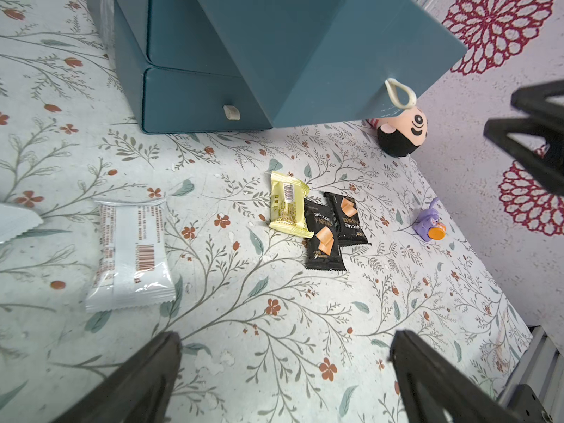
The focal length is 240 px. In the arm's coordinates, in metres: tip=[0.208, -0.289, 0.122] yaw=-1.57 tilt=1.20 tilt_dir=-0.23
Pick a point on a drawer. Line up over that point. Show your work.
Drawer: at (317, 72)
Spot straight below the gripper: (214, 372)
Offset right in the picture ≈ -0.019 m, ignoring height (the point only appears right of the landing spot because of the viewpoint)
Offset up in the picture ≈ 0.090 m
Picture right, in the arm's axes = (cos(yaw), sin(yaw)) = (cos(-1.57), sin(-1.57)) = (0.001, -1.000)
Picture up, in the arm's axes = (-sin(yaw), cos(yaw)) = (1.000, 0.001)
Move = offset right × picture right + offset up × picture up = -0.019 × (0.001, -1.000) + 0.090 × (1.000, 0.001) = (0.090, 0.019) m
New position = tip + move = (0.208, -0.289) + (0.090, 0.019) = (0.298, -0.270) m
Length of the move = √(0.090² + 0.019²) = 0.092 m
Lined up before moving (within 0.02 m)? 0.092 ≥ 0.02, so no
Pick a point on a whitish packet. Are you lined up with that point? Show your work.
Whitish packet: at (133, 281)
Spot straight below the gripper: (214, 372)
Offset right in the picture ≈ -0.070 m
Offset up in the picture ≈ 0.047 m
Picture right, in the arm's axes = (cos(yaw), sin(yaw)) = (cos(-1.57), sin(-1.57)) = (0.001, -1.000)
Picture up, in the arm's axes = (-sin(yaw), cos(yaw)) = (1.000, 0.001)
Move = offset right × picture right + offset up × picture up = -0.070 × (0.001, -1.000) + 0.047 × (1.000, 0.001) = (0.047, 0.070) m
New position = tip + move = (0.208, -0.289) + (0.047, 0.070) = (0.255, -0.219) m
Length of the move = √(0.047² + 0.070²) = 0.084 m
Lined up (within 0.02 m)? 0.084 ≥ 0.02, so no
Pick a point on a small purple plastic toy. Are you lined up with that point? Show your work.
Small purple plastic toy: at (427, 226)
Spot straight below the gripper: (214, 372)
Offset right in the picture ≈ 0.328 m
Offset up in the picture ≈ 0.217 m
Picture right, in the arm's axes = (cos(yaw), sin(yaw)) = (cos(-1.57), sin(-1.57)) = (0.001, -1.000)
Picture up, in the arm's axes = (-sin(yaw), cos(yaw)) = (1.000, 0.001)
Move = offset right × picture right + offset up × picture up = 0.328 × (0.001, -1.000) + 0.217 × (1.000, 0.001) = (0.217, -0.328) m
New position = tip + move = (0.208, -0.289) + (0.217, -0.328) = (0.425, -0.617) m
Length of the move = √(0.217² + (-0.328)²) = 0.393 m
Lined up (within 0.02 m)? 0.393 ≥ 0.02, so no
